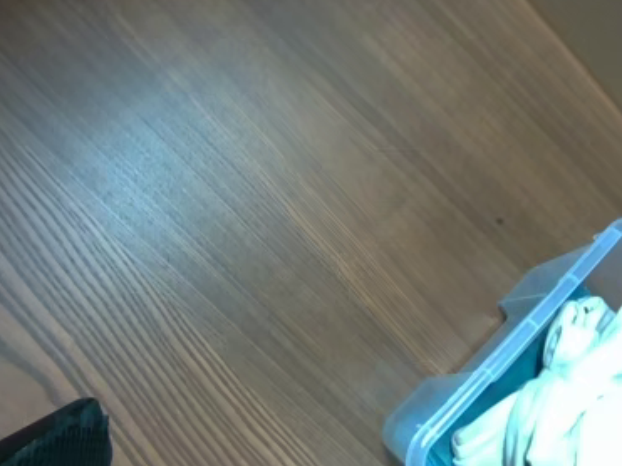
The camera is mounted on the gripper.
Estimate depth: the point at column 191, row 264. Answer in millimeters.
Approximately 477 mm
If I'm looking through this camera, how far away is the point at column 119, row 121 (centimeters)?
Approximately 49.2 cm
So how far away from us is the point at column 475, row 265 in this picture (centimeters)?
Approximately 51.8 cm
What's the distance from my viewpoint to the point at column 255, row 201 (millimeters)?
Approximately 496 mm
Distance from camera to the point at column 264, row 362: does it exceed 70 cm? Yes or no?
No
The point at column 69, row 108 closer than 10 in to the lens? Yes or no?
No
